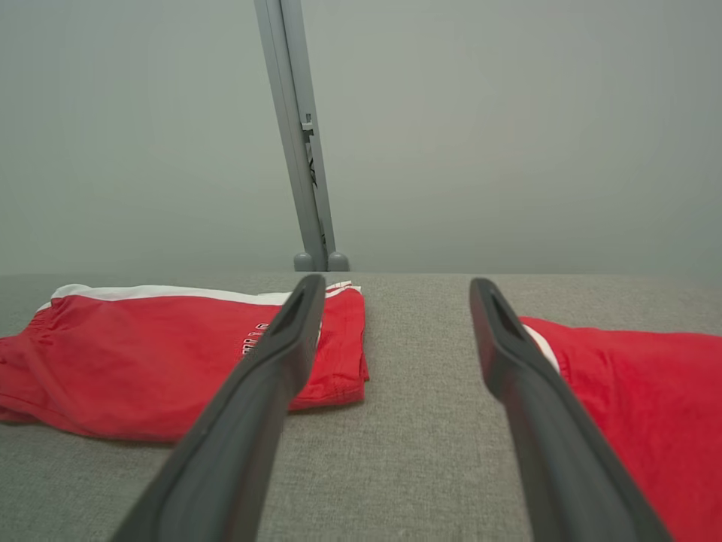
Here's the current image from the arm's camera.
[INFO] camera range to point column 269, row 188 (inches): 27.2
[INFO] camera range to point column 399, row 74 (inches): 21.6
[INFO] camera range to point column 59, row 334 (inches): 11.2
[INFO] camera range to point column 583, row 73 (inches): 19.3
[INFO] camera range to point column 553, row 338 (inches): 9.4
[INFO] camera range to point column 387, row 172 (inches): 24.9
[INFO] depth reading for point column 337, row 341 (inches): 11.4
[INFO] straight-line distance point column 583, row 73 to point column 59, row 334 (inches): 26.1
